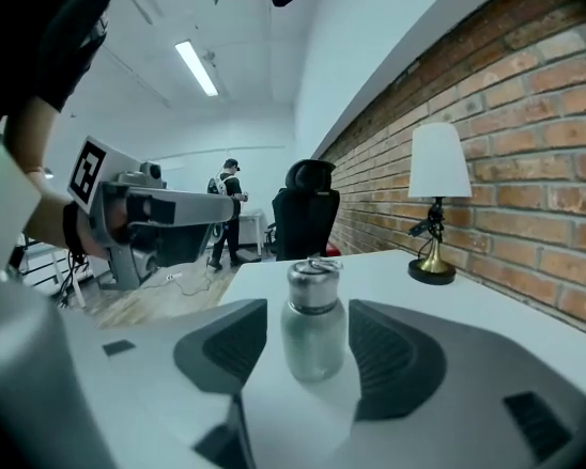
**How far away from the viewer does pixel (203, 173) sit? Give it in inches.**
The camera is 125 inches from pixel (203, 173).

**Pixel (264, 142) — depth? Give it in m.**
Maybe 3.14 metres.

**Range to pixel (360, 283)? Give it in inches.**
15 inches, roughly.

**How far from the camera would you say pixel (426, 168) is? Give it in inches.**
11 inches or so.

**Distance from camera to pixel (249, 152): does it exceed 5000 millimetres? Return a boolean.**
false

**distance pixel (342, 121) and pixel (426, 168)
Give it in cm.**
About 76 centimetres apart.

